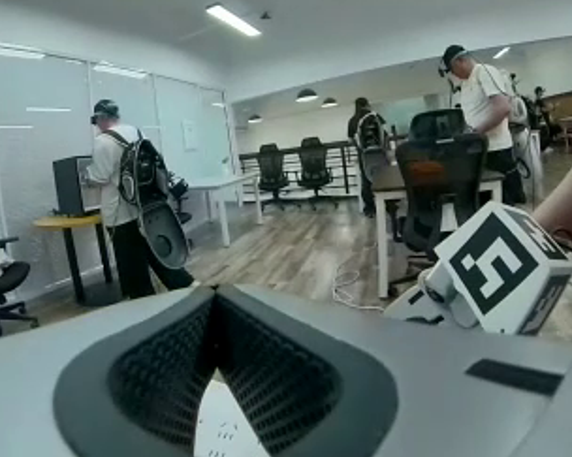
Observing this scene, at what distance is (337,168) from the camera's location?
5.120 meters

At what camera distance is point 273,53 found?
14.234ft

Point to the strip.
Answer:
[230,439]

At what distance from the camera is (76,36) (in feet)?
6.470

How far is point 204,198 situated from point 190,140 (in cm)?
96.0

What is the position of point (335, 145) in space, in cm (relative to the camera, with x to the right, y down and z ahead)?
(88.6, -137.8, 483.2)

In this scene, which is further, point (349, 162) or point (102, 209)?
point (349, 162)

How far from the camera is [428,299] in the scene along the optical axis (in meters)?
0.262

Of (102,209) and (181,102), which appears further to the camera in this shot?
(181,102)

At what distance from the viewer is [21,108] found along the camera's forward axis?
5.354 ft

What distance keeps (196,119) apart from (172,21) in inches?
63.52

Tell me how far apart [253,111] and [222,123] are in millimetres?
851

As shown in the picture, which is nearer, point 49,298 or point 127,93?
point 49,298

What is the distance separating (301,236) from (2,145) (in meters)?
3.255

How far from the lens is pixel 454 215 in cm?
159.3

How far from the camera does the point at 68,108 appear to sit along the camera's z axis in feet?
6.805

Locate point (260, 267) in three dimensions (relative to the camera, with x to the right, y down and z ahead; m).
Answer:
(-0.231, 0.374, 2.746)

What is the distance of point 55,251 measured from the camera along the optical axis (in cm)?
213.7
